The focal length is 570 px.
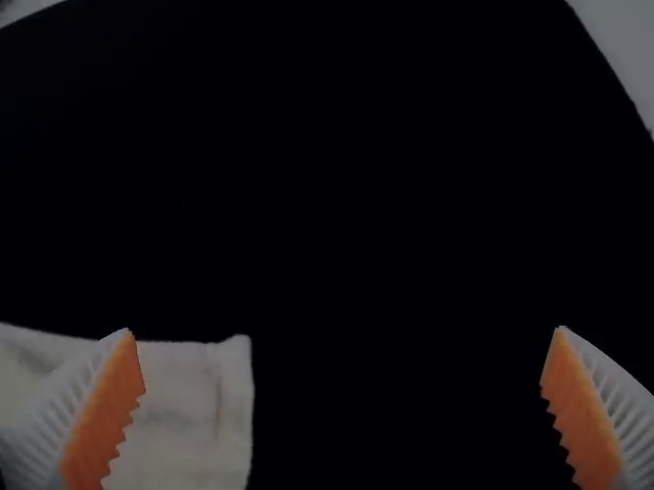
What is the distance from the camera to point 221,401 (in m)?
0.27

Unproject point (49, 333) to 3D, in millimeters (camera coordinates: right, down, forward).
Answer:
(-177, 48, 307)

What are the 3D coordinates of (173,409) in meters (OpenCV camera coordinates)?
(-0.082, 0.078, 0.267)

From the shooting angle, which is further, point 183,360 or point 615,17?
point 615,17

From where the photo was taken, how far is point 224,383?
272 millimetres

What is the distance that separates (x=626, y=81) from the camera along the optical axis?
0.37 metres

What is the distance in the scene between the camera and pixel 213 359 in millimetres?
280

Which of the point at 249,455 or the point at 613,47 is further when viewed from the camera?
the point at 613,47

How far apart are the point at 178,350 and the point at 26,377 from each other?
0.357ft

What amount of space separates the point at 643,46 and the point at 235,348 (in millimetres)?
414

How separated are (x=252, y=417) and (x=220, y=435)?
0.74 inches

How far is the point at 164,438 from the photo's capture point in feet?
0.85

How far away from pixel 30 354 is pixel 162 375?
0.10 meters

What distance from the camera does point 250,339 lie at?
0.936 feet

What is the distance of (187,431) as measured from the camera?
259 millimetres

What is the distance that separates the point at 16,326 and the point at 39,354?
1.39 inches

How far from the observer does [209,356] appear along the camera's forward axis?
28.2cm

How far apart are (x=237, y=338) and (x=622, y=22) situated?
0.43 meters

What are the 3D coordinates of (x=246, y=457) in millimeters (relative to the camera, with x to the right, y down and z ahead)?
(-41, 95, 248)

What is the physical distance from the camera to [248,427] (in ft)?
0.84

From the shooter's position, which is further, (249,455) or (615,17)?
(615,17)
